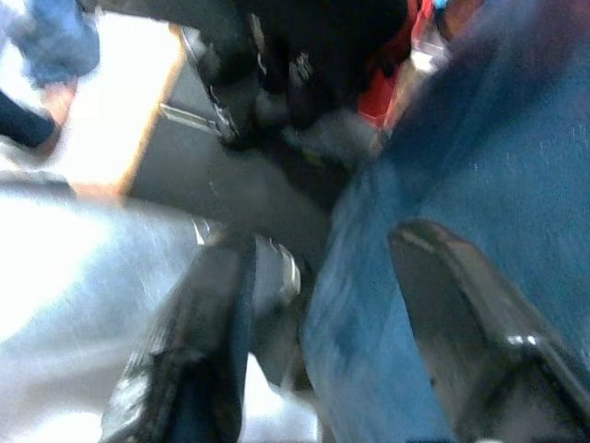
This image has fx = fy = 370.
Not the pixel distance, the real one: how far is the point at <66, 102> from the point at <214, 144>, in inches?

approximately 13.1 in

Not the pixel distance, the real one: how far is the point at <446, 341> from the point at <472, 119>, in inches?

approximately 9.3 in

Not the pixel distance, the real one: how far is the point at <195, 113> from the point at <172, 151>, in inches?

approximately 4.3 in

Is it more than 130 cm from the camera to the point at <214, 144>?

no

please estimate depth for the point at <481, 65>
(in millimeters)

approximately 280 mm

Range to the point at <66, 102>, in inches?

approximately 32.4 in

